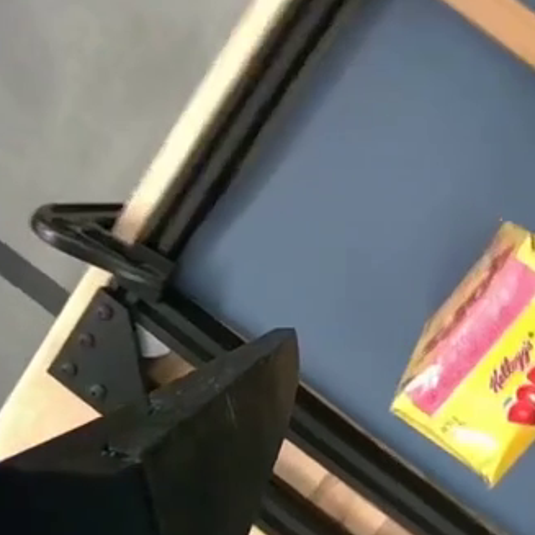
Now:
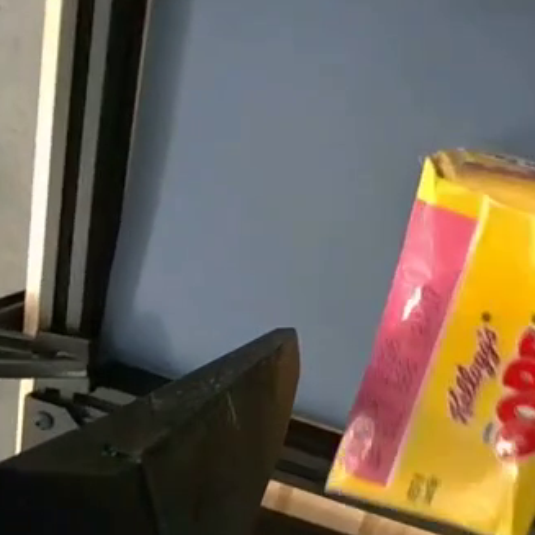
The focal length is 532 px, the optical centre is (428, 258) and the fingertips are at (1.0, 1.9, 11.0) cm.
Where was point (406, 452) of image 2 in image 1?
[453, 399]
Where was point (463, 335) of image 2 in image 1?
[515, 340]
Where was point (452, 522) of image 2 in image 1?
[461, 454]
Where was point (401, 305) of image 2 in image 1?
[483, 311]
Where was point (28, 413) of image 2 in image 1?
[95, 302]
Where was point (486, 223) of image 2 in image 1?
out of view
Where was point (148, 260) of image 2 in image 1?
[240, 223]
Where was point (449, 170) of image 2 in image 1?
out of view
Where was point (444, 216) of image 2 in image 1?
[528, 272]
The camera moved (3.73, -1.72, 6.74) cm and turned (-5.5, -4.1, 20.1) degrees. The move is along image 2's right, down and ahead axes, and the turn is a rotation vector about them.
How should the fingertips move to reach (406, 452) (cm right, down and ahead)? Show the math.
In image 1: (453, 399)
Lens distortion: small
With the camera's turn undone = (453, 399) rotated by (5.5, 4.1, -20.1) degrees = (528, 324)
Disparity in y = 324 - 452 = -128 px
Pixels from centre = 324 - 258 = 66 px
Depth = (focal length * move down - pixels from centre * move ahead) / disparity = (532 * (-1.72) - 66 * 6.74) / (-128) = (-915.04 - 444.84) / (-128) = -1359.88 / (-128) = 10.6 cm
Right of the camera = (x - centre x) * depth / focal length = (406 - 428) * 10.6 / 532 = -0.4 cm
Down from the camera = (y - centre y) * depth / focal length = (452 - 258) * 10.6 / 532 = 3.9 cm
Offset = (right, down, depth) - fingertips = (-0.4, 3.9, 10.6) - (1.0, 1.9, 11.0) = (-1.4, 2.0, -0.4) cm
Is that point where the fingertips would close? maybe
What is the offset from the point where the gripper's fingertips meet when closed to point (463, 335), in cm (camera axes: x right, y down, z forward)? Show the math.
In image 1: (515, 340)
Lens distortion: small
With the camera's turn undone = (515, 340) rotated by (5.5, 4.1, -20.1) degrees = (567, 249)
Disparity in x = 567 - 463 = 104 px
Pixels from centre = 567 - 428 = 139 px
Depth = (focal length * move right - pixels from centre * move ahead) / disparity = (532 * 3.73 - 139 * 6.74) / 104 = (1984.36 - 936.86) / 104 = 1047.5 / 104 = 10.1 cm
Right of the camera = (x - centre x) * depth / focal length = (463 - 428) * 10.1 / 532 = 0.7 cm
Down from the camera = (y - centre y) * depth / focal length = (335 - 258) * 10.1 / 532 = 1.5 cm
Offset = (right, down, depth) - fingertips = (0.7, 1.5, 10.1) - (1.0, 1.9, 11.0) = (-0.3, -0.4, -0.9) cm
Is that point where the fingertips would close? yes
